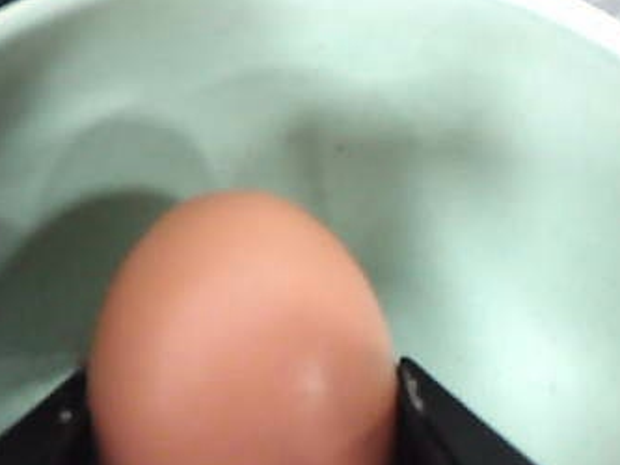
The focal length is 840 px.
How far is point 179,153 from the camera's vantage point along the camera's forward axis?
13.1 cm

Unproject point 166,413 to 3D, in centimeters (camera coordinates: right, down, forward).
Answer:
(-1.7, 2.1, 9.8)

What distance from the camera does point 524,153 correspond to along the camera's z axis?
0.118 meters

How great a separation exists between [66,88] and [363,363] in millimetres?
50

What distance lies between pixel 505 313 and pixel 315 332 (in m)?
0.047

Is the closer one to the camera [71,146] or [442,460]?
[442,460]

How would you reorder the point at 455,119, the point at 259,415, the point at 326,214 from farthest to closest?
the point at 326,214
the point at 455,119
the point at 259,415

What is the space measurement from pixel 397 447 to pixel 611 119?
50 millimetres

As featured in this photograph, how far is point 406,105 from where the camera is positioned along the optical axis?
0.393 feet

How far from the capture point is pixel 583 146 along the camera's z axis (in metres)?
0.110

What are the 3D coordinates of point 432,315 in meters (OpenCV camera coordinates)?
(0.021, 0.014, 0.146)

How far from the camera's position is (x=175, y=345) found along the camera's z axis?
0.326 ft

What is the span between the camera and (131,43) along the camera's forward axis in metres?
0.098

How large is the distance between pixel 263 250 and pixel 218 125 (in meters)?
0.030

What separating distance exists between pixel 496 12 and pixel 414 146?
3.6cm

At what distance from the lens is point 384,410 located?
0.355 feet

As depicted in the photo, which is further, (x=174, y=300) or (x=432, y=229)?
(x=432, y=229)

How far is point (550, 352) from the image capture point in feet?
0.441

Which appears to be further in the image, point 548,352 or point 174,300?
point 548,352

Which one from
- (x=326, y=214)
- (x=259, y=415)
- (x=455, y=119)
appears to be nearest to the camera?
(x=259, y=415)

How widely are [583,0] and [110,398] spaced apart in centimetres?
11.4

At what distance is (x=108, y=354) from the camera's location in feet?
0.343

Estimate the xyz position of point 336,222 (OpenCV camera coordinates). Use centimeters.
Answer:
(0.4, -0.2, 14.4)
